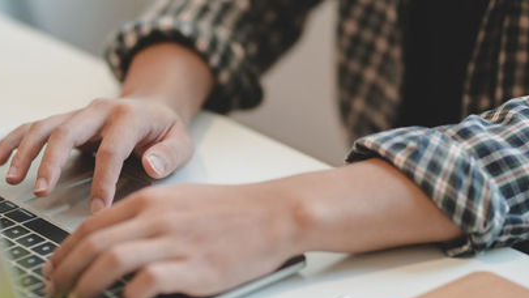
> Figure out the length of the shirt cuff at column 443, row 181. Roughly is fine.
144 millimeters
> Please tell me the depth of the shirt cuff at column 443, row 181 as seen from the camera. Roughly is fine.
1113 millimeters
> From this vantage point, how far off is the laptop keyboard? Roughly is fine.
1060 millimeters
